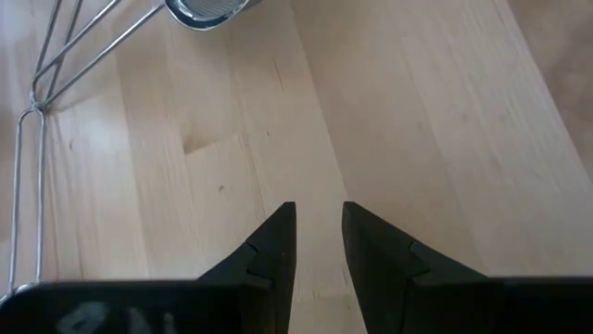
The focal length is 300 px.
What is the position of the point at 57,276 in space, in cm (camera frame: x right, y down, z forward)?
(-17.9, 8.2, 22.4)

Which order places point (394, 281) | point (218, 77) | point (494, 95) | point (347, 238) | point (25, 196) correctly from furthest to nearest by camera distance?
point (25, 196) > point (218, 77) > point (494, 95) > point (347, 238) > point (394, 281)

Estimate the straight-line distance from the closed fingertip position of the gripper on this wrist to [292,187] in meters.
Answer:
0.049

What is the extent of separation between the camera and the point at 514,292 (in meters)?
0.036

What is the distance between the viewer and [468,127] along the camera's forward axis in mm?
127

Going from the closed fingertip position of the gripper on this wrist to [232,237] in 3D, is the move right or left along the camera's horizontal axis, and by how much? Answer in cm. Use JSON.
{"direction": "left", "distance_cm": 4.5}

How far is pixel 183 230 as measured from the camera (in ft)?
0.593

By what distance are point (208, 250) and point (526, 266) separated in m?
0.151

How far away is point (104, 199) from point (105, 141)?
0.137ft

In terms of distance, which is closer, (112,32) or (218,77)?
(218,77)

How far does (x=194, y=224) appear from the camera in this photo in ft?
0.585

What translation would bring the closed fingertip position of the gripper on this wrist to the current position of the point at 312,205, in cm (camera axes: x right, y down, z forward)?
(-0.1, 0.1, 4.2)

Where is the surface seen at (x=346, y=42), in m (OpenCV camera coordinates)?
(0.027, -0.064, 0.153)

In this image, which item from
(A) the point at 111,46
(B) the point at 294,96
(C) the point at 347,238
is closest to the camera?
(C) the point at 347,238

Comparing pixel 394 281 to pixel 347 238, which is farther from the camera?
pixel 347 238

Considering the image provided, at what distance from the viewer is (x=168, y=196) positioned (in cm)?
18.8

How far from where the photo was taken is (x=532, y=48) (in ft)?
0.397

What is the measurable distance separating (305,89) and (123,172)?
140 millimetres

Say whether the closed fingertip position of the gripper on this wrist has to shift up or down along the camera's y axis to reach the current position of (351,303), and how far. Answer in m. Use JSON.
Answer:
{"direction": "down", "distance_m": 0.045}

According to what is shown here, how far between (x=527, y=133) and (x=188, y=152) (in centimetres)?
17.2

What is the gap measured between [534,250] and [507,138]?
1.75 inches

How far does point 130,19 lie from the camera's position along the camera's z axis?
0.220 meters

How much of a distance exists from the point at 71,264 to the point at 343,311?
0.668ft

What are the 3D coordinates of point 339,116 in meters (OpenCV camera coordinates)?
(0.023, -0.025, 0.150)

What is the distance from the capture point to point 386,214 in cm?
13.7

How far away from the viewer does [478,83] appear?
0.418ft
